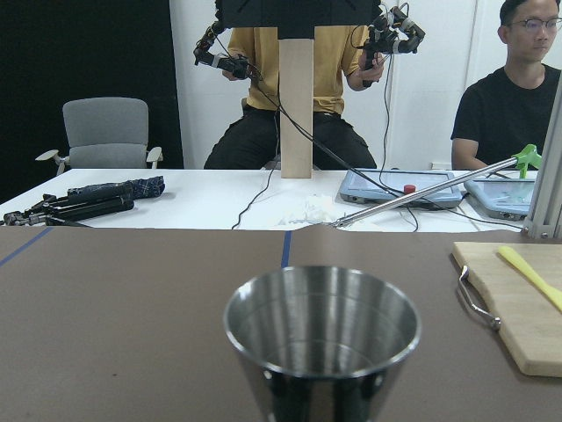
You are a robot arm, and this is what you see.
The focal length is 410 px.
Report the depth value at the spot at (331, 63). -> 156.2 cm
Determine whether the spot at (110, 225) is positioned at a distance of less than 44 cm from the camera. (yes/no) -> no
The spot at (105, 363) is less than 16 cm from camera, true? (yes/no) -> no
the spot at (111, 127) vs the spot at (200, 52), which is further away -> the spot at (111, 127)
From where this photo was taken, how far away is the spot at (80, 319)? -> 45.6 cm
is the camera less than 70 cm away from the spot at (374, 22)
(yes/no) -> no
